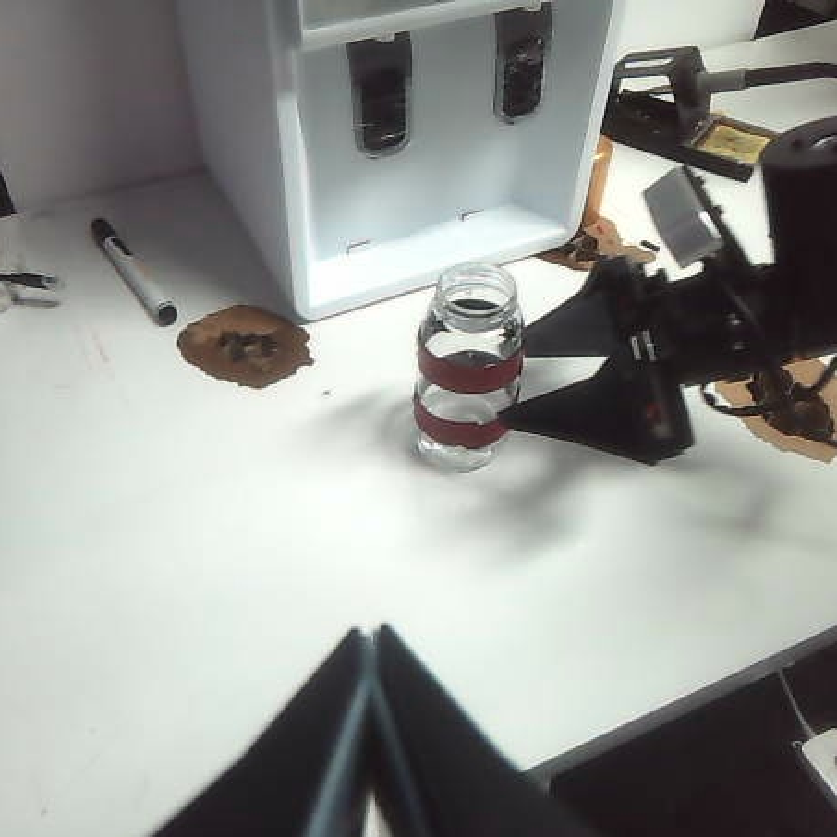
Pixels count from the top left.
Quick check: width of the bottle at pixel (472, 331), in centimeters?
around 5.9 centimeters

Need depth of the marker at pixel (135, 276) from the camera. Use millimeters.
around 679 millimeters

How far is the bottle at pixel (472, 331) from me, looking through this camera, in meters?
around 0.463 meters

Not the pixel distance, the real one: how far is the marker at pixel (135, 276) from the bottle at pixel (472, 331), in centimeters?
around 33.5 centimeters

